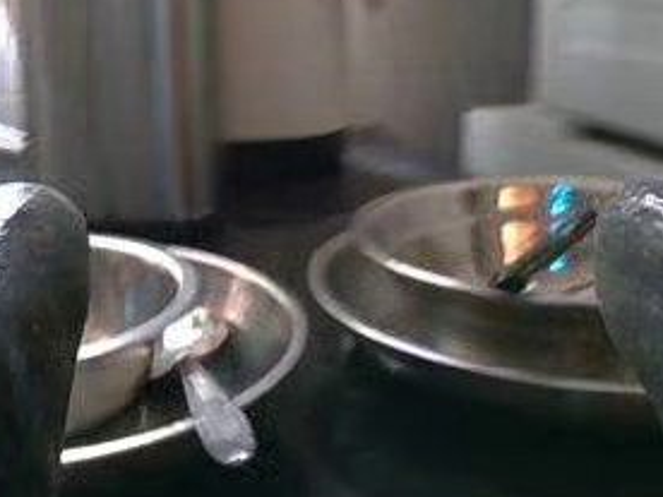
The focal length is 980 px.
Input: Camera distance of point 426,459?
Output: The depth is 31.0 centimeters.
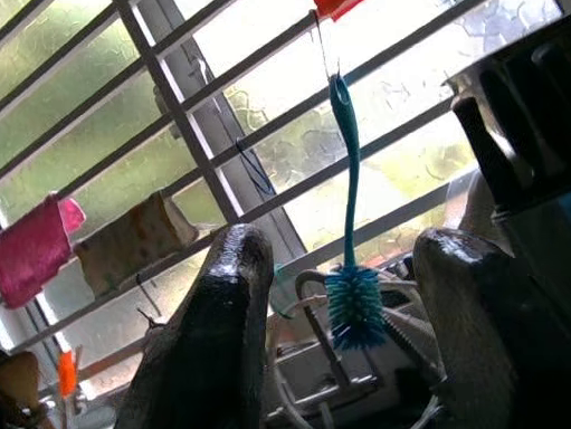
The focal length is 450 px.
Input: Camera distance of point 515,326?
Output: The depth is 6.5 centimeters.
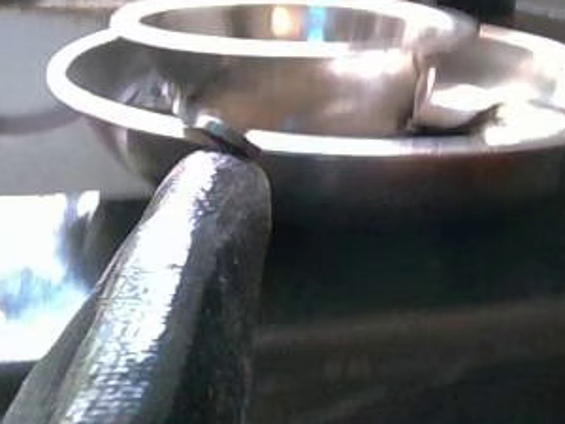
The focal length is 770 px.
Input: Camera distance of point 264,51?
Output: The depth is 21.3 centimeters.
